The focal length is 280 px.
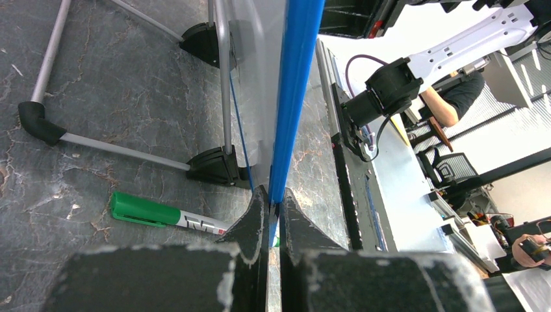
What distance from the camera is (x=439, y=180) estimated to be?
3659 mm

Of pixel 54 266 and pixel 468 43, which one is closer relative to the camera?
pixel 54 266

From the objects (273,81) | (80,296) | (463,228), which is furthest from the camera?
(463,228)

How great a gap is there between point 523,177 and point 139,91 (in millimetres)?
5114

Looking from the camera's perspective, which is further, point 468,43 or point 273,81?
point 468,43

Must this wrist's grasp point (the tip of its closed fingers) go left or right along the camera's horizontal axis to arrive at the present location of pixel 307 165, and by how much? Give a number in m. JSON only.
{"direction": "right", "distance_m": 0.037}

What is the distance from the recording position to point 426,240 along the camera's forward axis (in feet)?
2.082

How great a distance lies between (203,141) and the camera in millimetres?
248

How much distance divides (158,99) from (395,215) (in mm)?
481

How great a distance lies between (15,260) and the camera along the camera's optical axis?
12.4 cm

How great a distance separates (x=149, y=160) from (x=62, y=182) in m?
0.049

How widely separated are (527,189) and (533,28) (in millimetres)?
4567

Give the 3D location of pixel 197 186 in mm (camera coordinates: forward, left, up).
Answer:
(220, 65, -23)

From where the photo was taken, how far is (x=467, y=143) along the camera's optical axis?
4072mm

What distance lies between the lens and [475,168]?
12.693 feet

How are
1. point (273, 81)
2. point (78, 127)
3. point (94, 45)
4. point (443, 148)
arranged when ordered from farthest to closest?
1. point (443, 148)
2. point (94, 45)
3. point (78, 127)
4. point (273, 81)

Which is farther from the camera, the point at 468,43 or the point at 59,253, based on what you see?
the point at 468,43

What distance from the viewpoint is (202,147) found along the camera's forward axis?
0.800 feet

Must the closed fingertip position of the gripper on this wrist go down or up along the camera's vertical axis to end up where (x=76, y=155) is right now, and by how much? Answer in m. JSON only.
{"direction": "up", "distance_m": 0.019}

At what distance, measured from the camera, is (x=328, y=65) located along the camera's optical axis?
71.8cm

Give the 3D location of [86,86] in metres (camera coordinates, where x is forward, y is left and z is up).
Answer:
(0.189, 0.131, 0.048)

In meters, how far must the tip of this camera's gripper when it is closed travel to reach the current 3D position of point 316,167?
0.250

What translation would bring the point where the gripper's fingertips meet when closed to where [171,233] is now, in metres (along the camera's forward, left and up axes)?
(0.035, 0.069, -0.032)

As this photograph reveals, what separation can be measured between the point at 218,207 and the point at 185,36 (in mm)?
175

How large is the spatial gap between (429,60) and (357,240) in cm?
34.9

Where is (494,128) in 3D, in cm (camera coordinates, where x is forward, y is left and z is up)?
(396.1, -304.1, 41.3)

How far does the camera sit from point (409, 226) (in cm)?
58.8
